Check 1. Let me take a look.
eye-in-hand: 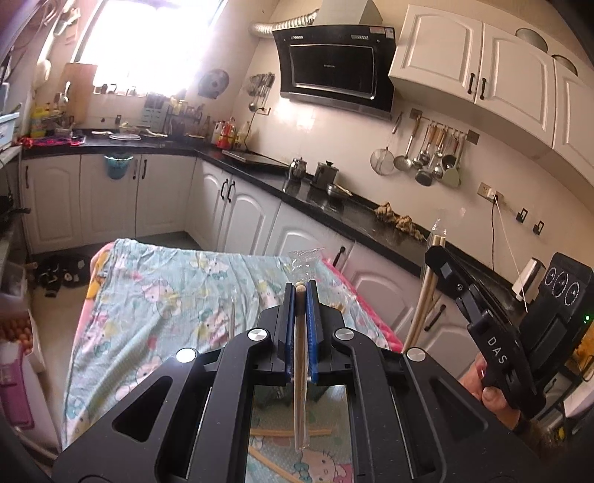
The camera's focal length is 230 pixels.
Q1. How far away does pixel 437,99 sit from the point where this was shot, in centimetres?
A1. Approximately 85.8 cm

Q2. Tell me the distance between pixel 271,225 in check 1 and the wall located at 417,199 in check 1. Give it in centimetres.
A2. Approximately 82.6 cm

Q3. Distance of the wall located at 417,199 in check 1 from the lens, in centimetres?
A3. Approximately 116.9 cm

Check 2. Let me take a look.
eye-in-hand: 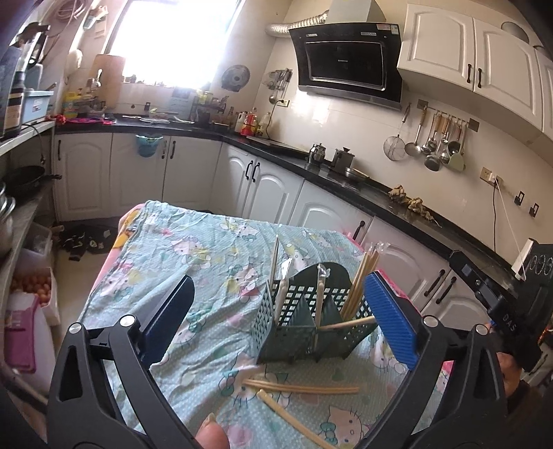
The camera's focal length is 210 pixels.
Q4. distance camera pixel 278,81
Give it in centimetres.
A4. Approximately 178.7 cm

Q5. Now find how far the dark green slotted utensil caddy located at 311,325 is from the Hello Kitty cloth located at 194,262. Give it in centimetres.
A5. Approximately 29.1 cm

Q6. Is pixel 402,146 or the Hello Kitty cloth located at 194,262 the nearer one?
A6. The Hello Kitty cloth located at 194,262

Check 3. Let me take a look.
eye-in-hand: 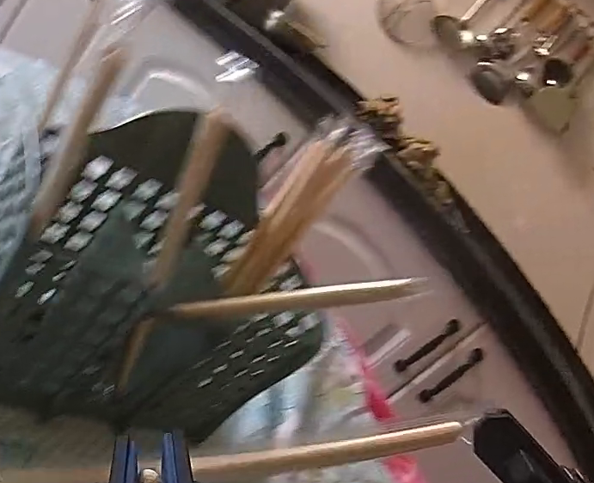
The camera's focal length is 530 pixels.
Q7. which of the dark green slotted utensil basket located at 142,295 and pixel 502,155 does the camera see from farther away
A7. Pixel 502,155

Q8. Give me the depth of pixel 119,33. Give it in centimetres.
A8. Approximately 13.1 cm

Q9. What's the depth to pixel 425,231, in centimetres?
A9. Approximately 77.6 cm

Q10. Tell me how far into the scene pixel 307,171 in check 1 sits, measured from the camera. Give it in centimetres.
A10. Approximately 156.6 cm

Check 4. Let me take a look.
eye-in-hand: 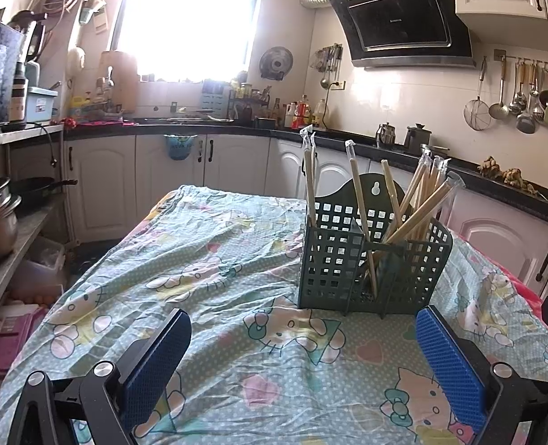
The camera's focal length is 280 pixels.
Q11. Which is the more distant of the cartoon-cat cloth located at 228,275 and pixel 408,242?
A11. The cartoon-cat cloth located at 228,275

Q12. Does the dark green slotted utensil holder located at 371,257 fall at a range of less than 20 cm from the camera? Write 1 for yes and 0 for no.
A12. 0

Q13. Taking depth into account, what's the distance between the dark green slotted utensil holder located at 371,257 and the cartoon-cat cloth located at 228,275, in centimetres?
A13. Approximately 18.8 cm

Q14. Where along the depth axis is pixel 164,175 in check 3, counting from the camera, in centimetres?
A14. Approximately 26.2 cm

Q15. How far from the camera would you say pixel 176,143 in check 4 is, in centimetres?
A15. Approximately 134.3 cm

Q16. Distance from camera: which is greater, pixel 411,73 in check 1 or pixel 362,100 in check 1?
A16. Pixel 362,100 in check 1

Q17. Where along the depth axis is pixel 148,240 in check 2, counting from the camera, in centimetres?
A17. Approximately 44.8 cm

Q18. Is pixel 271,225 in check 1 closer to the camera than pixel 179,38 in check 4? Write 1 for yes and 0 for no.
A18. 1

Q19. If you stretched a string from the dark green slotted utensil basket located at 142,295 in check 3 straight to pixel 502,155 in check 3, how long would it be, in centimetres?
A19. Approximately 122.7 cm

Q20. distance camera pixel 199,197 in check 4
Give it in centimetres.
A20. Approximately 68.2 cm

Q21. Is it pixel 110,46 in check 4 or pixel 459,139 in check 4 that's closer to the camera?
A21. Pixel 459,139 in check 4

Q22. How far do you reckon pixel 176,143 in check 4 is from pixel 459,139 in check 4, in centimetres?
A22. Approximately 146.1 cm

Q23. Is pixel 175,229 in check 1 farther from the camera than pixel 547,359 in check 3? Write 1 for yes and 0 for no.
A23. 1

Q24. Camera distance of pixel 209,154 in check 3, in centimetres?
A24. Approximately 18.3 cm

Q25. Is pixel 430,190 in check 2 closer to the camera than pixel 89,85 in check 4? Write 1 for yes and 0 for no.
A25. 1

